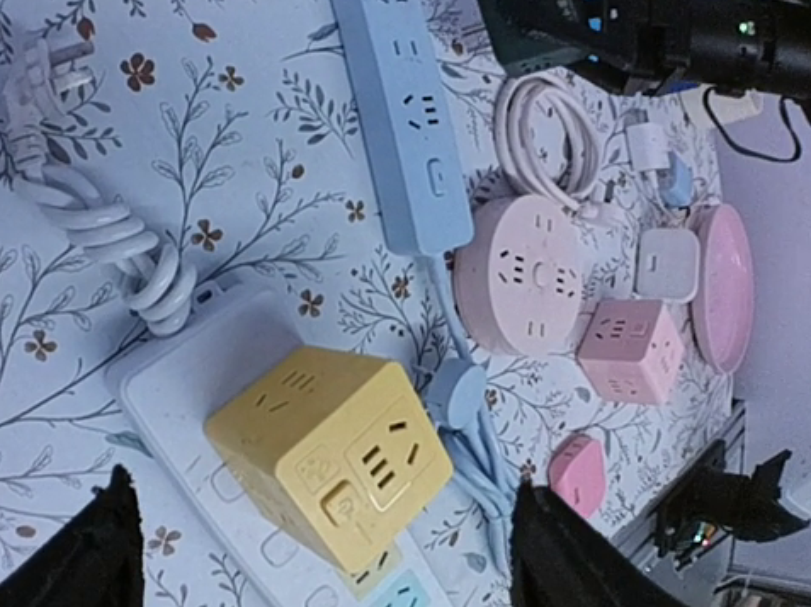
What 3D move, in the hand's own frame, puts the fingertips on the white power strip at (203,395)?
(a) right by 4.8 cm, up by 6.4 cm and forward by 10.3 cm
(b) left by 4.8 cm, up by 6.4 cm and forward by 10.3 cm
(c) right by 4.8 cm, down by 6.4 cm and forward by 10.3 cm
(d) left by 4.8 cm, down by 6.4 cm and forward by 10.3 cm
(d) left by 4.8 cm, down by 6.4 cm and forward by 10.3 cm

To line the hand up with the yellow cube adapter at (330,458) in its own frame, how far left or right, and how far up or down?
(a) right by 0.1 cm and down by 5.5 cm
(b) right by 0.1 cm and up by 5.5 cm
(a) right by 0.1 cm and down by 5.5 cm

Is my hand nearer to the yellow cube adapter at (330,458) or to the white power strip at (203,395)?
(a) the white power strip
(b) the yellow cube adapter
(b) the yellow cube adapter

